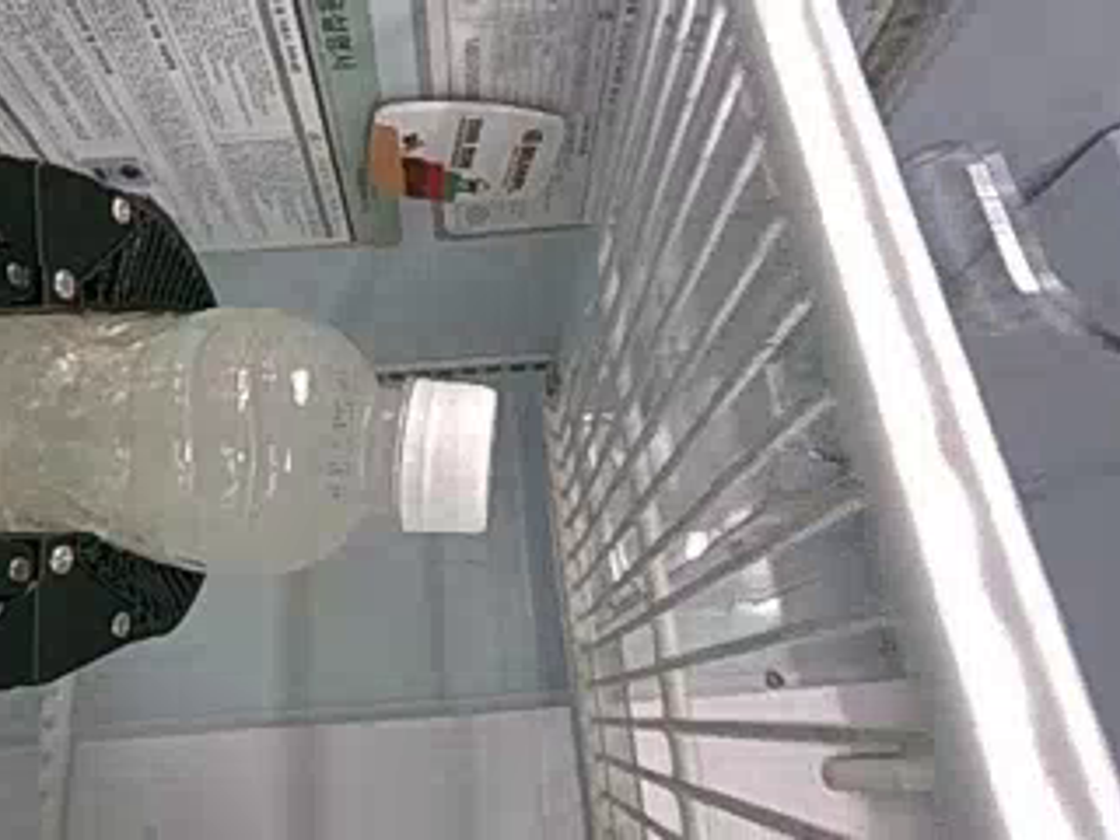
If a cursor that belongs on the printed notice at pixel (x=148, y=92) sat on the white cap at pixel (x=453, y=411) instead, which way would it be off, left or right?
Right
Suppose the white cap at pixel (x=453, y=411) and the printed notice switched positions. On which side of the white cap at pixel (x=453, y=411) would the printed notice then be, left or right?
Right
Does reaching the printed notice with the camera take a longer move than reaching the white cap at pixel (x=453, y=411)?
Yes
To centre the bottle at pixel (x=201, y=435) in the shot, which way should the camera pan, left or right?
Left
